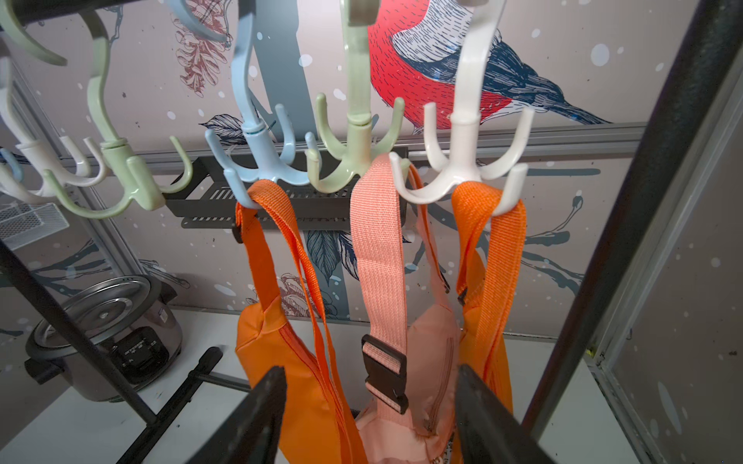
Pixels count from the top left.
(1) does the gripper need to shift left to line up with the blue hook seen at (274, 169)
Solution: Yes.
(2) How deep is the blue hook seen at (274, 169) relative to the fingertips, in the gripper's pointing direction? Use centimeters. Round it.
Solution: About 12 centimeters.
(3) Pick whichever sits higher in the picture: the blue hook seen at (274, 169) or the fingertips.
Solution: The blue hook seen at (274, 169).
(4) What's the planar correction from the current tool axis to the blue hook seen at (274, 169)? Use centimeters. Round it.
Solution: Left 7 centimeters, then up 4 centimeters.
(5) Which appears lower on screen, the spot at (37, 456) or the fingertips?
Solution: The spot at (37, 456).
